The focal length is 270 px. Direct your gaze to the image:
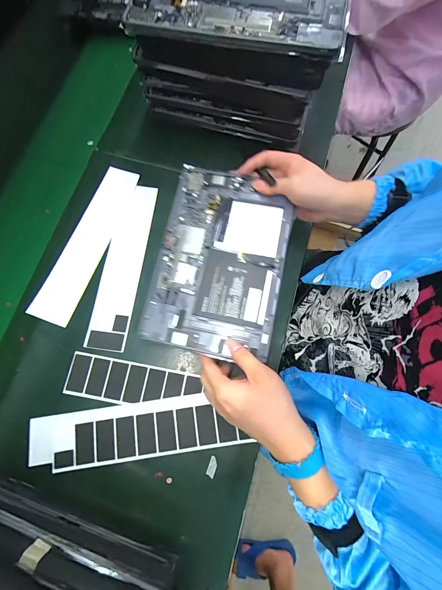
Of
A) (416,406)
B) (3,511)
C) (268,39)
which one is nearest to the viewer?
(416,406)

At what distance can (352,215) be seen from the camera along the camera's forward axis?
366 millimetres

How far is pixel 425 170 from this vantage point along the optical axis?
0.359m

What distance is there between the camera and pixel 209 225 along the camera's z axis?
1.239 feet

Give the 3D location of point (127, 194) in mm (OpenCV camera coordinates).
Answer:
(-153, -163, 436)

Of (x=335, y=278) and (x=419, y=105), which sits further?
(x=419, y=105)

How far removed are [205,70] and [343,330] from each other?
37.8cm

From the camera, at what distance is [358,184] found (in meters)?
0.356

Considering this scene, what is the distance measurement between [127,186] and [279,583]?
1.173 metres

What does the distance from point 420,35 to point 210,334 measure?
778mm

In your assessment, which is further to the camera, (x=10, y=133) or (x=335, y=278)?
(x=10, y=133)

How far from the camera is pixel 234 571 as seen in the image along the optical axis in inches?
35.65

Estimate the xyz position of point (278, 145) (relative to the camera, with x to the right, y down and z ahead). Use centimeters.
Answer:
(9.6, -25.1, 45.0)

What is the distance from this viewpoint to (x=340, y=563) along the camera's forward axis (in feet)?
0.829

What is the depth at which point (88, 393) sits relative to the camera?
371 mm

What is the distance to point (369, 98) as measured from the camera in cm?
71.4

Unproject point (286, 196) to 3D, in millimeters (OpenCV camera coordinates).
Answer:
(89, -134, 365)

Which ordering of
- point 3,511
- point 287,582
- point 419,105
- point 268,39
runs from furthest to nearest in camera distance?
point 287,582 > point 419,105 > point 268,39 > point 3,511

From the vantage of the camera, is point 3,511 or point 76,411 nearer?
point 3,511

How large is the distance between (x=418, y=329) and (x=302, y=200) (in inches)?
8.64

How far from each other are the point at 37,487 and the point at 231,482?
0.816 feet

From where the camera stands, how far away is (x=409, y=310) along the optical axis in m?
0.219

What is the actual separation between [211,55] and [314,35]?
12.0 centimetres
